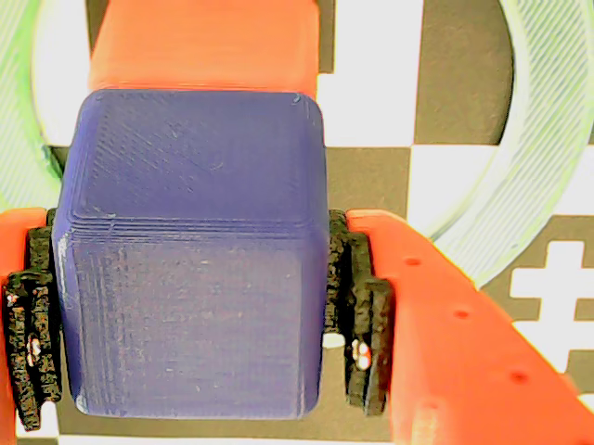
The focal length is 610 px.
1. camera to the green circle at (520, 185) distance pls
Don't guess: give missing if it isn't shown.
7.5cm.
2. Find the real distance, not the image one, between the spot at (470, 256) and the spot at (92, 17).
5.5cm.
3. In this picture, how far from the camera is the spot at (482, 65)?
7.0cm.
